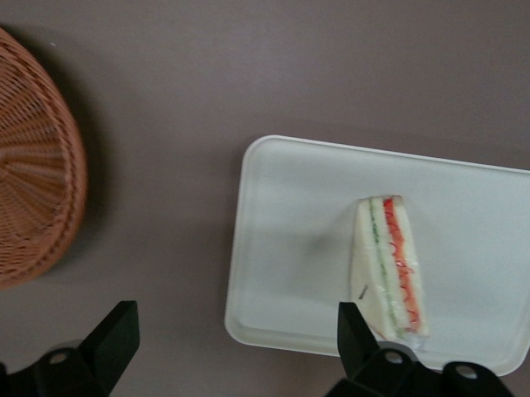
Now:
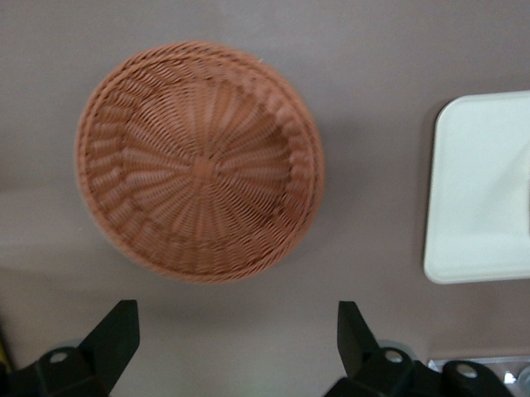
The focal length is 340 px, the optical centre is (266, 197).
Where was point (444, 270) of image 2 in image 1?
[249, 330]
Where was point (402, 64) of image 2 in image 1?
[211, 83]
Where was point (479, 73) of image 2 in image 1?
[298, 113]
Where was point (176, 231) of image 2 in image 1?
out of view
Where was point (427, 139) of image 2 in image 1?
[236, 175]
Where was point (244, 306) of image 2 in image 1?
[22, 322]
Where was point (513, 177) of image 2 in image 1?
[332, 240]
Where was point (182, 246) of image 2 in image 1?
out of view
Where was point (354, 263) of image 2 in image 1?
[149, 298]
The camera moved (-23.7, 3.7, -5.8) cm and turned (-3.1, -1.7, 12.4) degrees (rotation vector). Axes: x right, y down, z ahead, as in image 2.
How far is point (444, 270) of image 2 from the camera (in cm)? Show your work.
Same point in image 1: (249, 330)
Lens distortion: small
Without the rotation = (249, 330) rotated by (3.1, 1.7, -12.4) degrees = (286, 309)
Disparity in x = 286 - 444 = -158 px
Pixels from centre = 286 - 266 = 20 px
Depth = (focal length * move right - pixels from centre * move ahead) / disparity = (340 * (-23.7) - 20 * (-5.8)) / (-158) = (-8058 - (-116)) / (-158) = -7942 / (-158) = 50.3 cm
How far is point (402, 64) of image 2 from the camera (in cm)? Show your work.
Same point in image 1: (211, 83)
Lens distortion: small
Without the rotation = (211, 83) rotated by (3.1, 1.7, -12.4) degrees = (195, 77)
Disparity in x = 195 - 402 = -207 px
Pixels from centre = 195 - 266 = -71 px
Depth = (focal length * move right - pixels from centre * move ahead) / disparity = (340 * (-23.7) - (-71) * (-5.8)) / (-207) = (-8058 - 411.8) / (-207) = -8469.8 / (-207) = 40.9 cm
